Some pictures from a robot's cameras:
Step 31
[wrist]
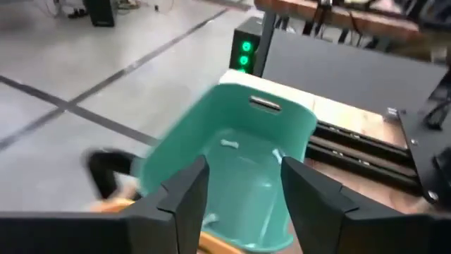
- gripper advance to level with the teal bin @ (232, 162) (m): 0.18
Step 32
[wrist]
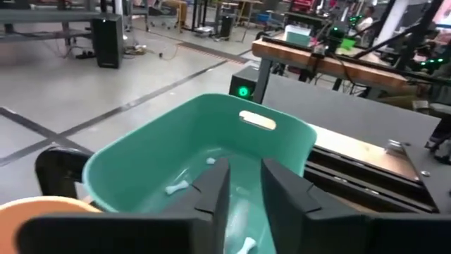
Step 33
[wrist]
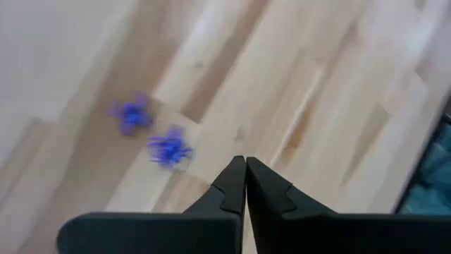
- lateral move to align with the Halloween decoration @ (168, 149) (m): left: 0.06
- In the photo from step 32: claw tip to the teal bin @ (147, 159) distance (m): 0.13
